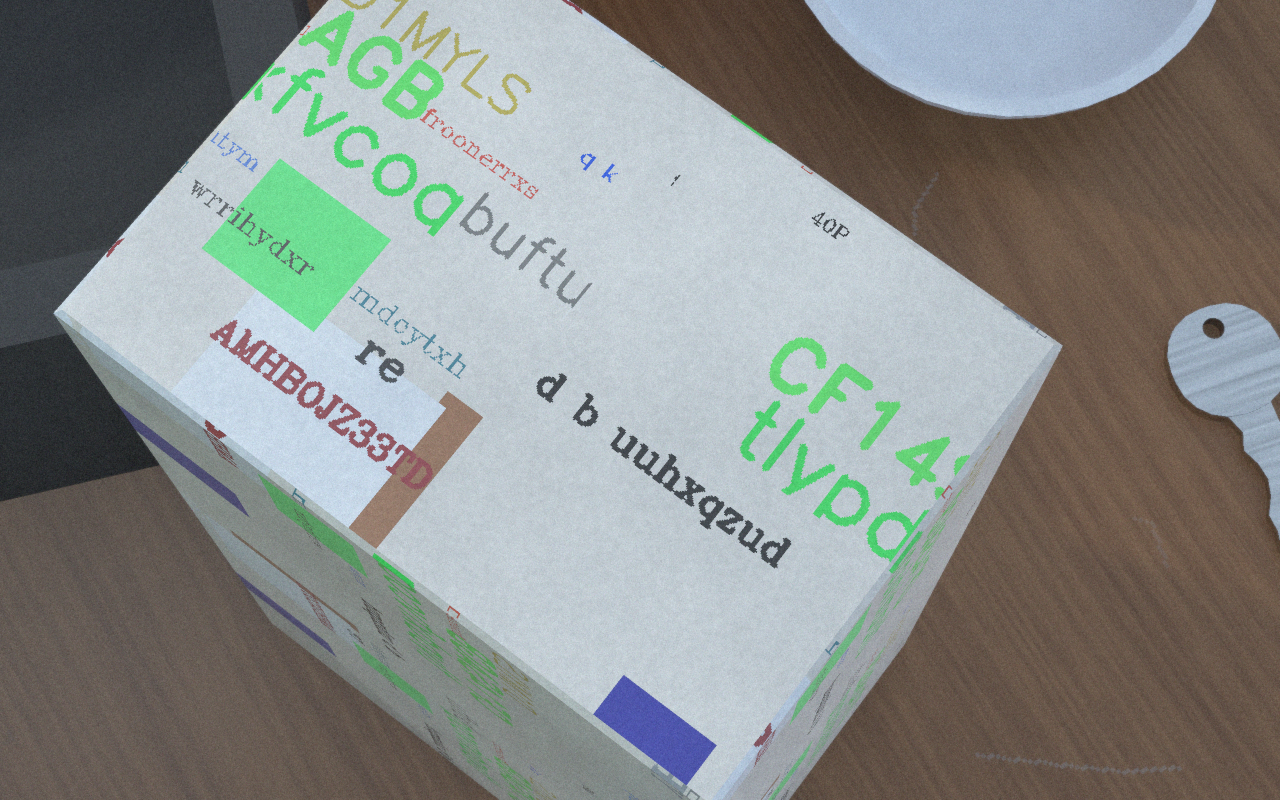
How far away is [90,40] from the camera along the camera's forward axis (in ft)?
1.51

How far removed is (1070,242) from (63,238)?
0.605ft

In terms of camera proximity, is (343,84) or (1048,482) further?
(1048,482)

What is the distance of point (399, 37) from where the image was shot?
28.0 centimetres

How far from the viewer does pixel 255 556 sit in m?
0.35

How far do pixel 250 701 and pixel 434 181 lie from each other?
0.584 ft

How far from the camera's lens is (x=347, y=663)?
0.40 metres

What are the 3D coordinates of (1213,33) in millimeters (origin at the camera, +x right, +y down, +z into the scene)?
(108, -69, 465)

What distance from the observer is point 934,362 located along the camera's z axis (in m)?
0.27

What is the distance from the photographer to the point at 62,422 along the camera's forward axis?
0.41 metres

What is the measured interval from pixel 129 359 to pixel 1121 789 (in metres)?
0.22

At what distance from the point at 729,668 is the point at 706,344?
0.04 metres

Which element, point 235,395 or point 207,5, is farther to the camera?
point 207,5

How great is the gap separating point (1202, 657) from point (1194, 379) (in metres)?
0.05

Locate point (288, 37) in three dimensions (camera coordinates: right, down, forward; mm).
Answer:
(-55, -56, 383)

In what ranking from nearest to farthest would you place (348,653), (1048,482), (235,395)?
(235,395)
(348,653)
(1048,482)

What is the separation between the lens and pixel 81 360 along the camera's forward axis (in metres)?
0.38

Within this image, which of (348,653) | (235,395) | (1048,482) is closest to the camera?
(235,395)

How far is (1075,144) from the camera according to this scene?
45.9 centimetres

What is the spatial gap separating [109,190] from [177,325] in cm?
19.2

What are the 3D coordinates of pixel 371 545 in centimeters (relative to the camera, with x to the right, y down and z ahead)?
(-2.9, 1.5, 26.3)

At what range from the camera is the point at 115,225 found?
451mm

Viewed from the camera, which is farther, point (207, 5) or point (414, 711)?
point (207, 5)
